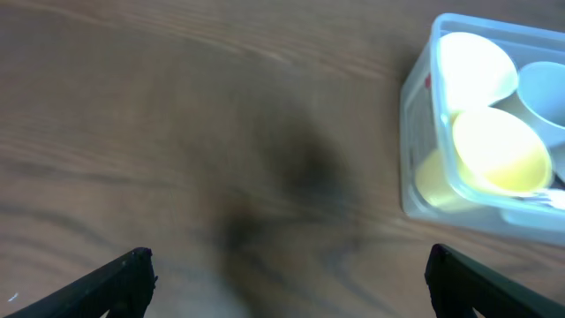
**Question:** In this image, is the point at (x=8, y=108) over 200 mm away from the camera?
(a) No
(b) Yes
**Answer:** b

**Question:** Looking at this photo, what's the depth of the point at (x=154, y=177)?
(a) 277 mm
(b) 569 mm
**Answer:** a

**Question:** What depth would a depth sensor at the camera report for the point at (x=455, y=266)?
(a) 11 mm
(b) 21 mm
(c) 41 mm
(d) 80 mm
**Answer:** d

